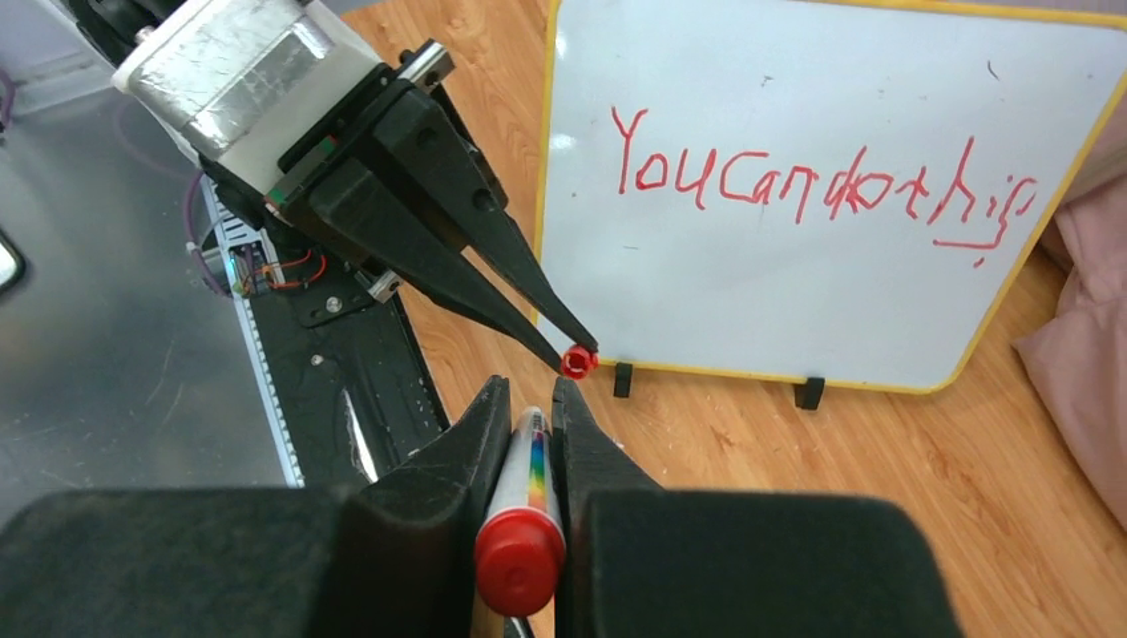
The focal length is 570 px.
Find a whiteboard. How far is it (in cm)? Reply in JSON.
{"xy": [811, 265], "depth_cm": 41.5}
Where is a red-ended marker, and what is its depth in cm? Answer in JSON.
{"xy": [581, 359], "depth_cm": 22.5}
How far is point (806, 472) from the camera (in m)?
0.47
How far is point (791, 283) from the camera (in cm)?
42.4
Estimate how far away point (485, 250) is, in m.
0.21
